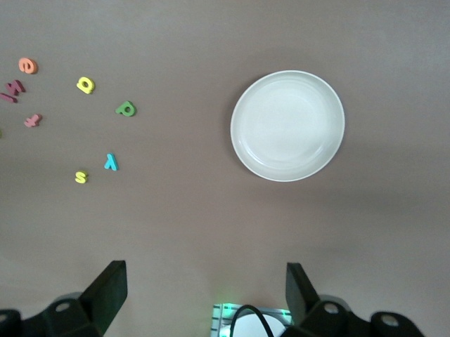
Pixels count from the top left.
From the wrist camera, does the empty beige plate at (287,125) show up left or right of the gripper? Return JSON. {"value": "right"}
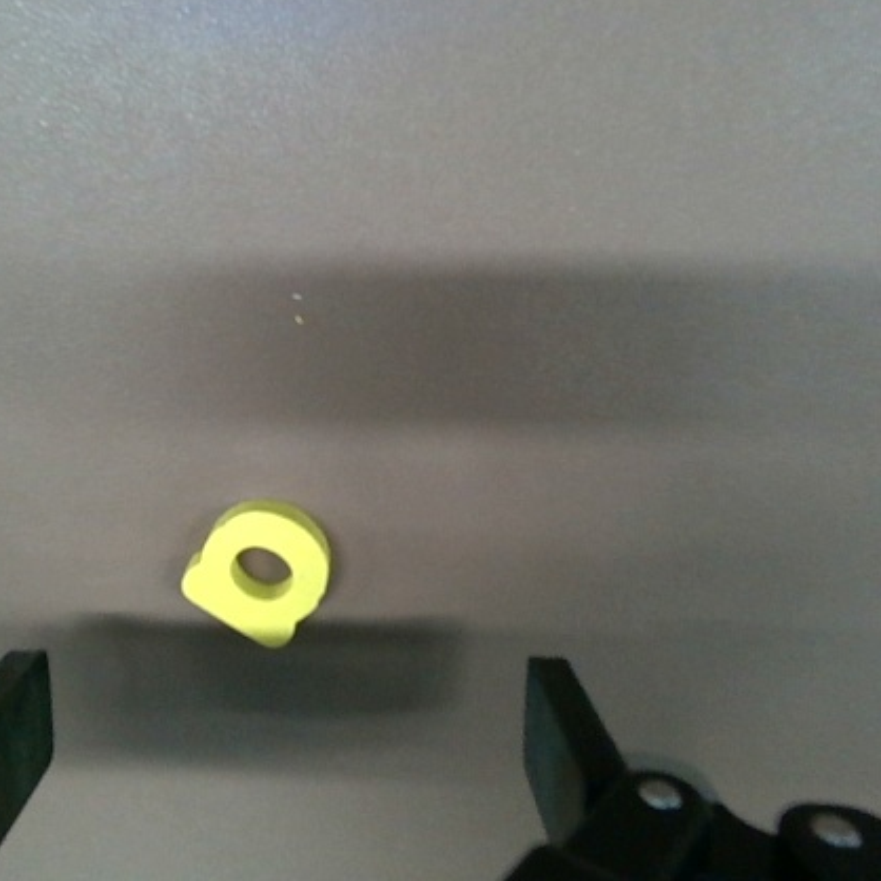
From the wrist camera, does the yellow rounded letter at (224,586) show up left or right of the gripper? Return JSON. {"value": "left"}
